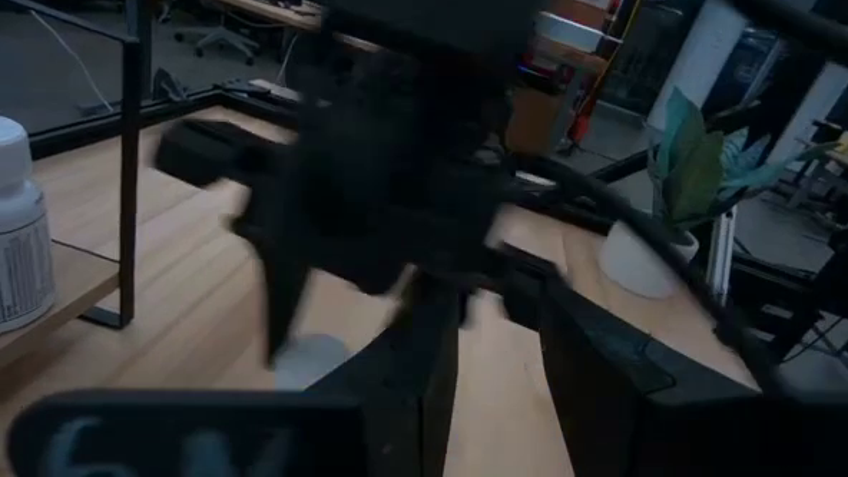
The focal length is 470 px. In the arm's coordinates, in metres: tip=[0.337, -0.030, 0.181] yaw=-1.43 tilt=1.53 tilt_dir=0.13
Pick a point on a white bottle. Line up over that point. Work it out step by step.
White bottle: at (26, 268)
Going straight down, the gripper lands: below the picture
Gap right in the picture ≈ -0.187 m
Gap up in the picture ≈ 0.093 m
Picture right, in the arm's axes = (cos(yaw), sin(yaw)) = (cos(-1.43), sin(-1.43)) = (0.140, -0.990)
Picture up, in the arm's axes = (-sin(yaw), cos(yaw)) = (0.990, 0.140)
Move = gap right × picture right + gap up × picture up = -0.187 × (0.140, -0.990) + 0.093 × (0.990, 0.140) = (0.066, 0.198) m
Goal = tip + move = (0.337, -0.030) + (0.066, 0.198) = (0.403, 0.168) m
Distance to move = √(0.066² + 0.198²) = 0.209 m
Already lined up (within 0.02 m)? 0.209 ≥ 0.02, so no
